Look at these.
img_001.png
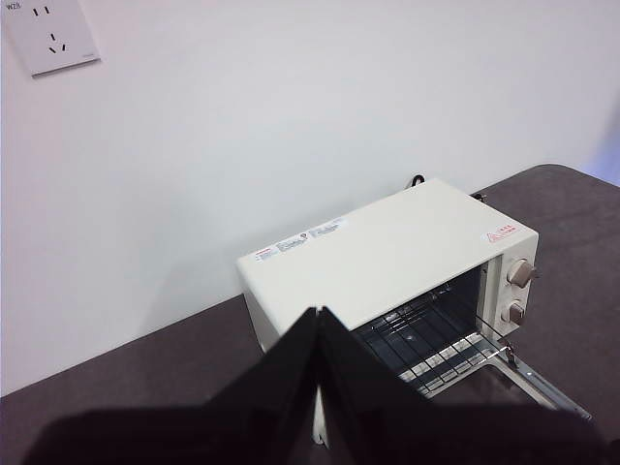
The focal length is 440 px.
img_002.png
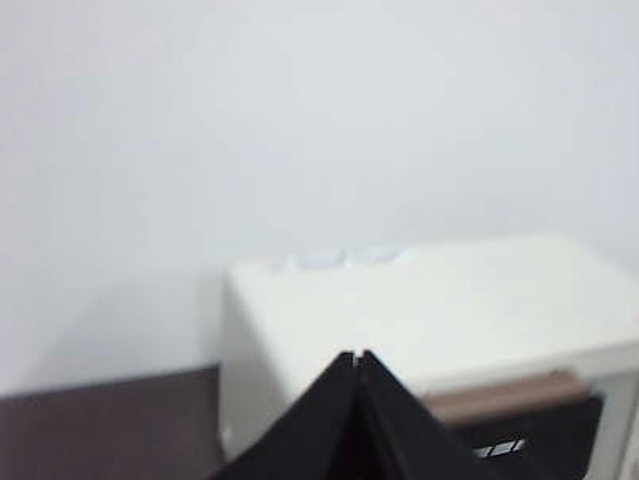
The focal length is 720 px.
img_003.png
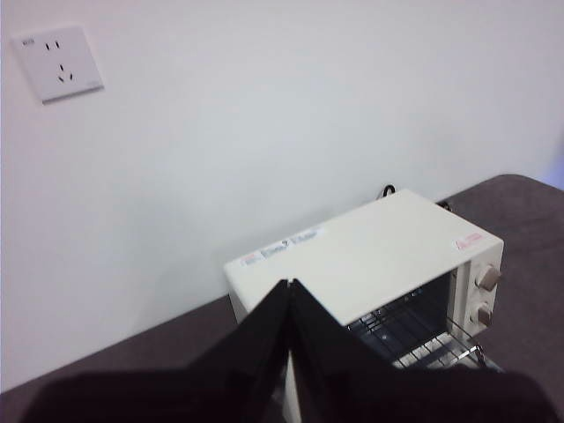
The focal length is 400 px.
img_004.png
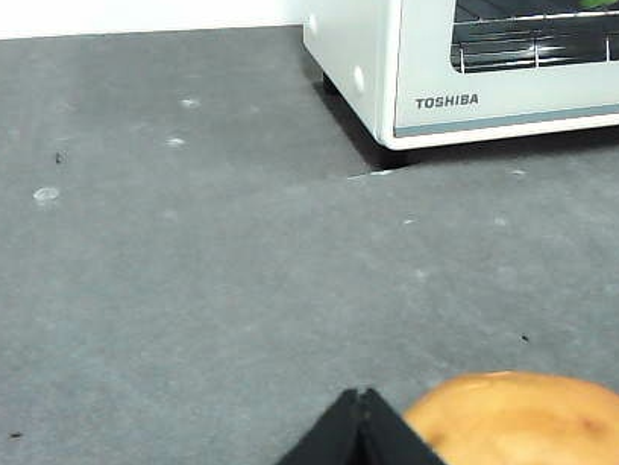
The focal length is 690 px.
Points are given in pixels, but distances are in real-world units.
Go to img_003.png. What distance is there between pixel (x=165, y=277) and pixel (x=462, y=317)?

53.9 cm

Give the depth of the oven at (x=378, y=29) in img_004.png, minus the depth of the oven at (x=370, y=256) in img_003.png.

-17.8 cm

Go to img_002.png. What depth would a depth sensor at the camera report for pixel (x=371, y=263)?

65.4 cm

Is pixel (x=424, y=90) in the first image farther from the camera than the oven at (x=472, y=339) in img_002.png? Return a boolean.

true

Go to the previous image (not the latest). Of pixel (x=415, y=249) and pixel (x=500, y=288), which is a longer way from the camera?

pixel (x=500, y=288)

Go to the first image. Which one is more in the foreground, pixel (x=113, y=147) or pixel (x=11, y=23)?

pixel (x=11, y=23)

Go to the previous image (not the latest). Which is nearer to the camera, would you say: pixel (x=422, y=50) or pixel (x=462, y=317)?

pixel (x=462, y=317)

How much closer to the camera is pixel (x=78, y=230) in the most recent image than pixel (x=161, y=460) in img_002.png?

31.4 cm

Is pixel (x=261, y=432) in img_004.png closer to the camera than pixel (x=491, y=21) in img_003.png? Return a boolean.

true

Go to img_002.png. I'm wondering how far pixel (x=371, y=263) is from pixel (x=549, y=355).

19.0 cm

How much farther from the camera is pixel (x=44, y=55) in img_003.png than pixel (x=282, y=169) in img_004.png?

7.1 cm

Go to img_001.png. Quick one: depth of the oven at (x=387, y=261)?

57.5 cm

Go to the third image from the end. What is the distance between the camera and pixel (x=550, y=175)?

93.4 cm

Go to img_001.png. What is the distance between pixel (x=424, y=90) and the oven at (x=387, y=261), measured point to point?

43.2 cm

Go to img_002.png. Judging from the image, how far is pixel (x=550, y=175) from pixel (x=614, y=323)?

40.0 cm

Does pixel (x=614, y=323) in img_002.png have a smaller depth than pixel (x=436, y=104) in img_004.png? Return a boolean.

false

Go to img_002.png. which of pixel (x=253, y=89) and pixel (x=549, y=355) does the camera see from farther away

pixel (x=253, y=89)

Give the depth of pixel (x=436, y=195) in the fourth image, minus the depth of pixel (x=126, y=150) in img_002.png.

-30.5 cm

